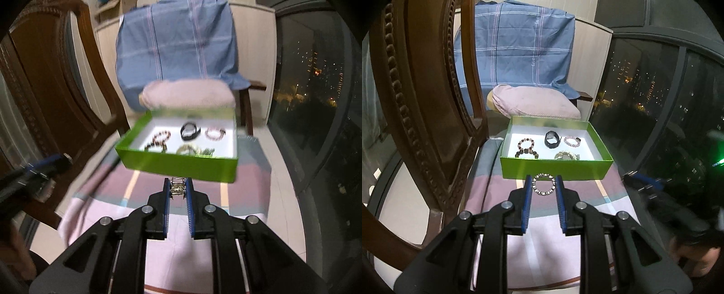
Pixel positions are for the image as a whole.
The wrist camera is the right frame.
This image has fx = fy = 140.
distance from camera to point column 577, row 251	19.8 cm
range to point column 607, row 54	96.4 cm
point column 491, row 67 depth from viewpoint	84.1 cm
